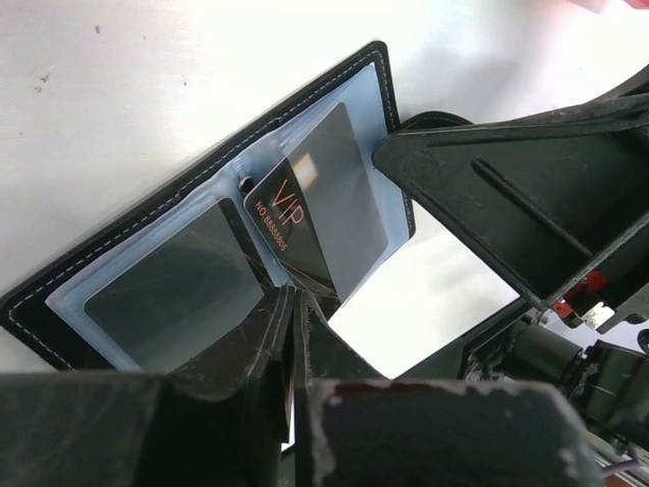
Query: With sorted(objs, key=lambda o: -o.x), would the card holder seen at (165, 294) appear before or after a detection at the image's centre column?
Result: after
Query: To move the card holder seen at (165, 294) closer to the middle of the picture, which way would it have to go, right or left?
Result: right
